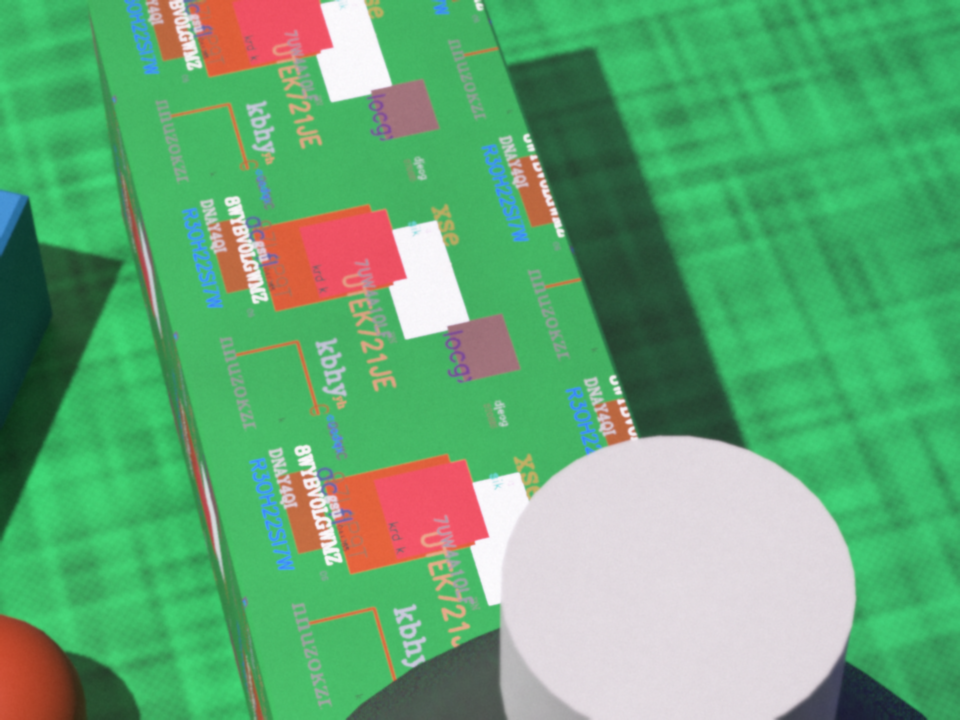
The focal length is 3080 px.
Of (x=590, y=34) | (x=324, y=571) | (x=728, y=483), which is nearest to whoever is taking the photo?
(x=728, y=483)

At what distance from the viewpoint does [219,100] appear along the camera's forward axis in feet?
1.977

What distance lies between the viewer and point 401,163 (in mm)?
593

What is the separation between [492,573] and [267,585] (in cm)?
3.9

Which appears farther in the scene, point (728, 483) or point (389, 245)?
point (389, 245)

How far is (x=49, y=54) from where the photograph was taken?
2.312 feet

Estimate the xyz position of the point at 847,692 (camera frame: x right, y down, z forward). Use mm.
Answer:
(35, 31, 290)

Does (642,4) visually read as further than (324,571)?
Yes

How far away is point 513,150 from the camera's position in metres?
0.595

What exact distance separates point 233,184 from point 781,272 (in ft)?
0.450

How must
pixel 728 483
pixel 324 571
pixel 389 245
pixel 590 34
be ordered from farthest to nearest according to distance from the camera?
pixel 590 34 → pixel 389 245 → pixel 324 571 → pixel 728 483

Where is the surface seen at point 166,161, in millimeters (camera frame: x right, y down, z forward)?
(-60, -38, 594)

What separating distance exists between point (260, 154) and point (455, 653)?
0.284 metres

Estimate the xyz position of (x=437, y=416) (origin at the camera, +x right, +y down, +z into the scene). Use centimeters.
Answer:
(-0.8, 1.0, 55.9)

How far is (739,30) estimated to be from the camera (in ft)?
2.322

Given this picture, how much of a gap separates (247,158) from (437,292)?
0.161 feet

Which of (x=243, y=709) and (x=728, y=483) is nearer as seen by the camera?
(x=728, y=483)

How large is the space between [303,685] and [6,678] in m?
0.070

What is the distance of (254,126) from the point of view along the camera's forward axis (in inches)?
23.57

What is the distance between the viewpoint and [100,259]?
0.671 m

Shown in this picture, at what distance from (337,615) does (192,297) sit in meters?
0.074

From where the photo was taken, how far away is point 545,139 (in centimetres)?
68.9

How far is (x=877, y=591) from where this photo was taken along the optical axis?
2.038 ft
